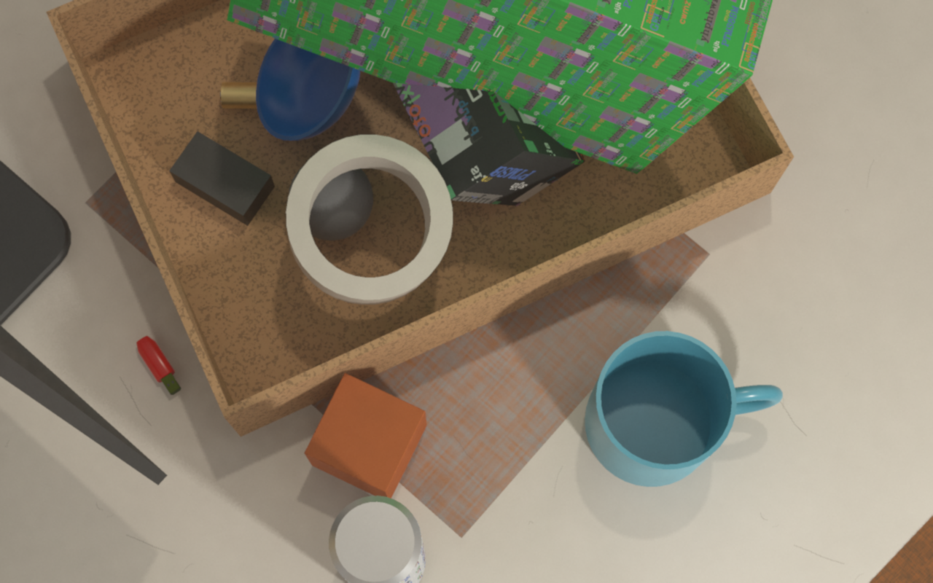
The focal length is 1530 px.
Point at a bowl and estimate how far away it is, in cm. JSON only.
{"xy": [302, 92], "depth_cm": 104.9}
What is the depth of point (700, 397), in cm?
101.9
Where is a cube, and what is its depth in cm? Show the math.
Position in the image: (366, 437)
Opposite edges: (345, 481), (387, 393)
Span in the image = sqrt((387 - 345)^2 + (481 - 393)^2) = 98 px
Actual span: about 6.1 cm
Depth = focal length * actual span / span in the image = 1530 * 6.1 / 98 = 95.2 cm
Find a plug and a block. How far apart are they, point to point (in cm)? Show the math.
Plug: pixel (157, 364), depth: about 101.6 cm
Block: pixel (222, 178), depth: about 103.1 cm
Gap in the image plane: about 13.1 cm
Depth gap = 103.1 - 101.6 = 1.5 cm
Distance = sqrt(gap in the image plane^2 + depth gap^2) = sqrt(13.1^2 + 1.5^2) = 13.2 cm
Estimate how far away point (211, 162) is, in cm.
103.4
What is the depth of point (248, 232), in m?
1.047
